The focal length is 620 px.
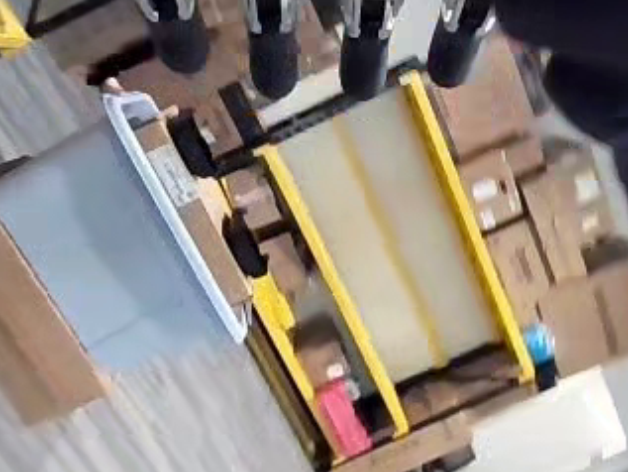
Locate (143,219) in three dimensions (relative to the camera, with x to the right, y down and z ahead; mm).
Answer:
(-303, -29, 1110)

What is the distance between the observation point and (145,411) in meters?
1.76

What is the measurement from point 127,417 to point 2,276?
65.8 cm

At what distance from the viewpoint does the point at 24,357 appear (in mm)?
1157

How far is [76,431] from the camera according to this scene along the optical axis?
1.36 metres

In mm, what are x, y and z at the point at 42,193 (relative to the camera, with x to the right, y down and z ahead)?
(-477, -74, 1096)

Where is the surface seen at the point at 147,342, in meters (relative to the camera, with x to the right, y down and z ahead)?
(-0.313, 0.203, 1.168)

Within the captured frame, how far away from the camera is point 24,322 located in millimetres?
1142

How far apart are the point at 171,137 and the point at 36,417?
600 mm

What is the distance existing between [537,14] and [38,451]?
1.35 m

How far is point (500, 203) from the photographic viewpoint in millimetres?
2944

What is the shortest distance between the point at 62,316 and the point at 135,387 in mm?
668

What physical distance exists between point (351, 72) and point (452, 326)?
3.26m

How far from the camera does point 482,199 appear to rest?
9.632ft

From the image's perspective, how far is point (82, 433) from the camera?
1.38m

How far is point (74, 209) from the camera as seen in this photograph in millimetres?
1104

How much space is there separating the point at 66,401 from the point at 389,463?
2430 millimetres

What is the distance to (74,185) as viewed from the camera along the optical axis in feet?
3.59
